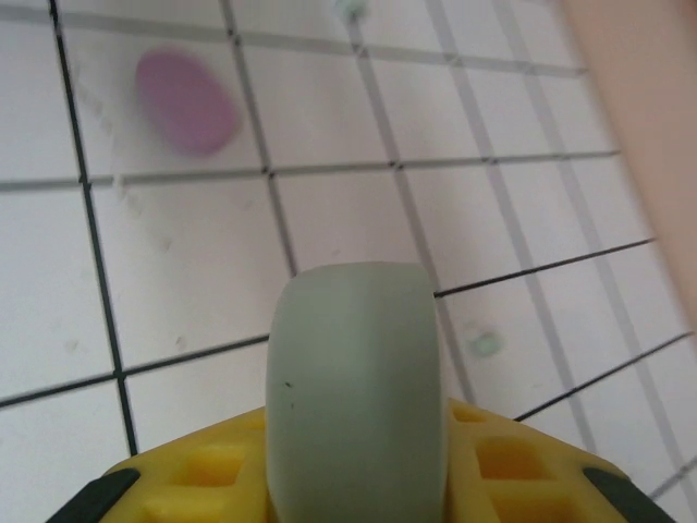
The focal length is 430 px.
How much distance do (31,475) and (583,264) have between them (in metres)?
0.412

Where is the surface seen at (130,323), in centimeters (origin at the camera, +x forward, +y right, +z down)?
(21.2, -10.8, 2.8)

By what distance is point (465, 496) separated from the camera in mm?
56

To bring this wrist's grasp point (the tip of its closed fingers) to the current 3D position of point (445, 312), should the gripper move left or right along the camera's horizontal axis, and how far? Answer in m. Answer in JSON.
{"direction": "right", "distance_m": 0.066}

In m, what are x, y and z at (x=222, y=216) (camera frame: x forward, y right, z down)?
(0.249, -0.073, -0.029)

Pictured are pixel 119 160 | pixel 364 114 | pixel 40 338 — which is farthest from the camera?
pixel 364 114

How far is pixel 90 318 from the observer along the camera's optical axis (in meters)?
0.205

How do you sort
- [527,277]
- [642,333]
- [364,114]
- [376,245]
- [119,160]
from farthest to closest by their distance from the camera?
[642,333]
[527,277]
[364,114]
[376,245]
[119,160]

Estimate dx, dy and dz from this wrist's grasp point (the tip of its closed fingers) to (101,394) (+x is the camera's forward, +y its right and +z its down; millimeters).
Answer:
(105, -117, 26)

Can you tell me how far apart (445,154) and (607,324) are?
208mm

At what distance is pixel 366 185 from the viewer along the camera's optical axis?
0.301 metres

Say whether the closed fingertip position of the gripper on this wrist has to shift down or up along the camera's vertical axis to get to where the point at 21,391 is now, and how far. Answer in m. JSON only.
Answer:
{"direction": "down", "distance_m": 0.020}

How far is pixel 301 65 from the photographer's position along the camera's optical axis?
304 millimetres

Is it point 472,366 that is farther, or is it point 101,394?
point 472,366

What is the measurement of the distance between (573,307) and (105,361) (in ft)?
1.135

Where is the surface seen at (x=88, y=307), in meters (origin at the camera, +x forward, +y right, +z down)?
(0.206, -0.125, 0.020)

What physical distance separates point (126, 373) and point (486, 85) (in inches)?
14.62

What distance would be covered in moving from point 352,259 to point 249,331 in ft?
0.266

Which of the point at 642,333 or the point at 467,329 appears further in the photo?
the point at 642,333

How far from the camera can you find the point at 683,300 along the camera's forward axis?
17.27 inches

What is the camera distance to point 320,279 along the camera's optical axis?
70mm

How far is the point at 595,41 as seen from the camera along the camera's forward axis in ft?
1.545

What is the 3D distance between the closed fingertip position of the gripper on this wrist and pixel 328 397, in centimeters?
4.1

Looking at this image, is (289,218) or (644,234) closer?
(289,218)

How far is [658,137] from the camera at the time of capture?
17.12 inches

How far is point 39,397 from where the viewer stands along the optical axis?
188 mm

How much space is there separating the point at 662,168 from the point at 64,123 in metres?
0.518
